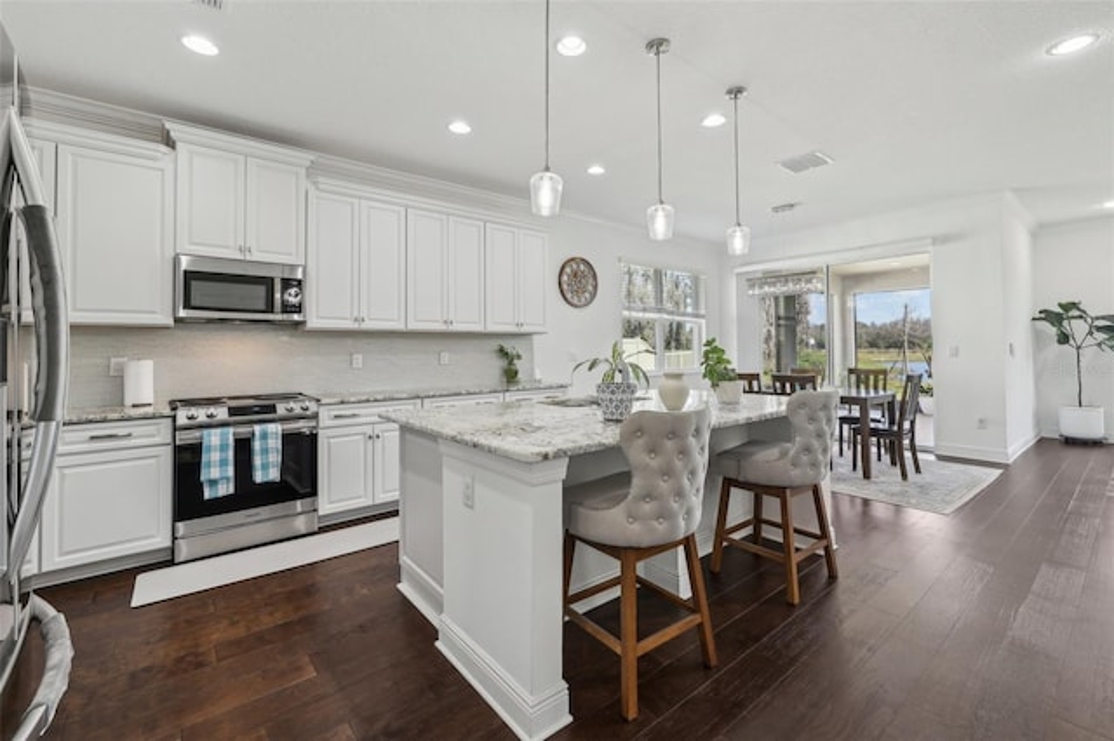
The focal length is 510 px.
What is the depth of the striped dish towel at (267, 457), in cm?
312.1
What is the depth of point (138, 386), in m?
3.115
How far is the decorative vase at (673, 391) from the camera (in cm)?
223.4
